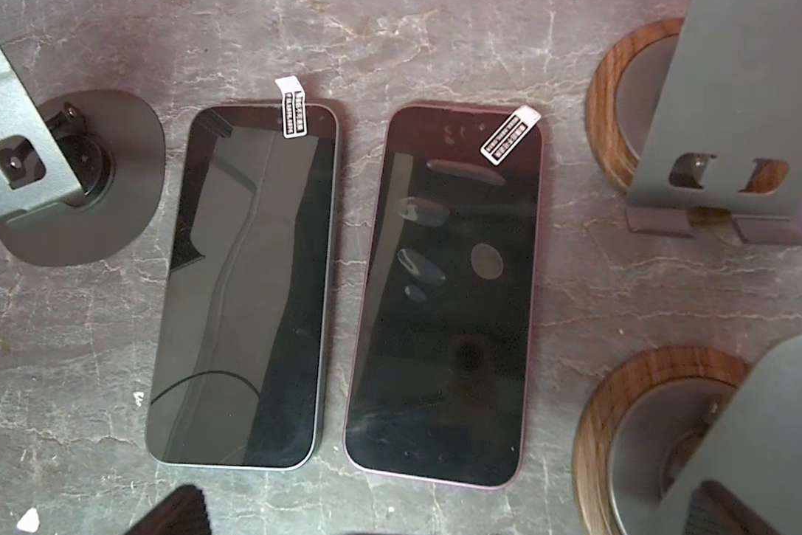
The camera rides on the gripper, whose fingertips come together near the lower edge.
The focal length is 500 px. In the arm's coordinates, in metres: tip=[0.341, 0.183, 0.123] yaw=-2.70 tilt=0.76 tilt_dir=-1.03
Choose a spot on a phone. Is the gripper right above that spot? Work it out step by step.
Phone: at (446, 313)
Going straight down, the gripper lands at: (458, 452)
Offset right in the picture ≈ -0.005 m
Offset up in the picture ≈ 0.051 m
Picture right, in the arm's axes = (cos(yaw), sin(yaw)) = (cos(-2.70), sin(-2.70)) = (-0.904, -0.427)
Picture up, in the arm's axes = (-sin(yaw), cos(yaw)) = (0.427, -0.904)
Move = offset right * picture right + offset up * picture up = -0.005 * (-0.904, -0.427) + 0.051 * (0.427, -0.904) = (0.026, -0.044) m
Goal = tip + move = (0.341, 0.183) + (0.026, -0.044) = (0.367, 0.139) m
Distance to move = sqrt(0.026^2 + (-0.044)^2) = 0.051 m
Lined up (within 0.02 m)? 0.051 >= 0.02, so no
